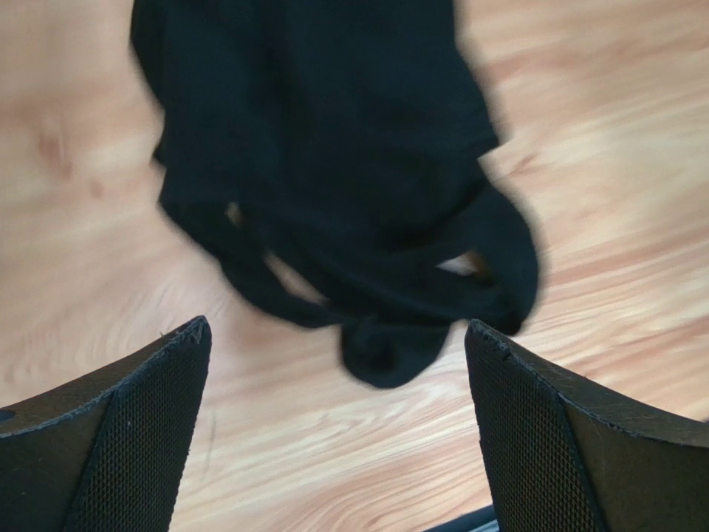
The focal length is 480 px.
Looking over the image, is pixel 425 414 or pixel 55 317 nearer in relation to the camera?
pixel 55 317

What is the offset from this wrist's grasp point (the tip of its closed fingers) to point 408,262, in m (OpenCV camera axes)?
(0.037, -0.022, 0.131)

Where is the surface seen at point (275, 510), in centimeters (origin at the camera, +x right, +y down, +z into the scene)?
(-4.8, 14.8, 28.6)

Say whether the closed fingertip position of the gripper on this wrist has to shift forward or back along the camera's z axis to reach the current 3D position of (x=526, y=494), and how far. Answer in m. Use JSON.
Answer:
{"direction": "back", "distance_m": 0.048}

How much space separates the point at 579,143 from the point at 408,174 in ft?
0.454

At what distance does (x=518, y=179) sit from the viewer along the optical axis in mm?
315

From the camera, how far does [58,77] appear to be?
0.268m

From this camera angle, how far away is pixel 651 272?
33.1 centimetres

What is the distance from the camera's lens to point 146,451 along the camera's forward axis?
0.325ft

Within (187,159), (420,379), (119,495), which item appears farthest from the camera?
(420,379)

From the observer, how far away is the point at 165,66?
239mm

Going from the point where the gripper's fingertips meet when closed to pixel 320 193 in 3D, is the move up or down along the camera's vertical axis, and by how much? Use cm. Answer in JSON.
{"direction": "up", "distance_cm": 6.0}

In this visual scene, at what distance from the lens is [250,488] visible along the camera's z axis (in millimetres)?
283

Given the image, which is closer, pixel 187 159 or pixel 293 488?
pixel 187 159

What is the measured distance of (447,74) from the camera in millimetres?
272

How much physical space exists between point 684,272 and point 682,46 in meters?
0.156

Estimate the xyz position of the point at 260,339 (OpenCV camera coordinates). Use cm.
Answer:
(-5.7, 4.4, 28.6)

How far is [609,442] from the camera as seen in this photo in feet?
0.232

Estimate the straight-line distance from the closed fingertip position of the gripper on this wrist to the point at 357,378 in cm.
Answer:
15.0

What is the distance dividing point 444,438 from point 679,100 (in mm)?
281

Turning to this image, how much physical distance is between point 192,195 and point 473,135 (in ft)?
0.524

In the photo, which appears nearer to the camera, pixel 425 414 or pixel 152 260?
pixel 152 260

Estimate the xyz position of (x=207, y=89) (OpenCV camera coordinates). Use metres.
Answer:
(-0.075, -0.091, 0.244)

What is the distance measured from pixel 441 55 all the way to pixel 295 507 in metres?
0.280

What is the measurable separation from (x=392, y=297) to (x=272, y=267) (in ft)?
0.235

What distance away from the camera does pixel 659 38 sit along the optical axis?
1.096ft

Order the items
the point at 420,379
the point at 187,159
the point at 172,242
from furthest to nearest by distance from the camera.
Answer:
the point at 420,379
the point at 172,242
the point at 187,159
